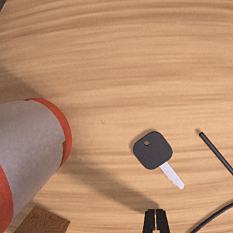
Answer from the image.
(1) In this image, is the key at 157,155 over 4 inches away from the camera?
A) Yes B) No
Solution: A
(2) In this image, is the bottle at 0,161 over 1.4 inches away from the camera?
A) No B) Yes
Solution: B
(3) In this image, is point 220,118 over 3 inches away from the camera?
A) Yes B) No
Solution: A
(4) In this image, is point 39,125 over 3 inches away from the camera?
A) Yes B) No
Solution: A
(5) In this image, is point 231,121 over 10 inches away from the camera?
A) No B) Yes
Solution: A
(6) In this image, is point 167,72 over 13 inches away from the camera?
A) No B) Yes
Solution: A
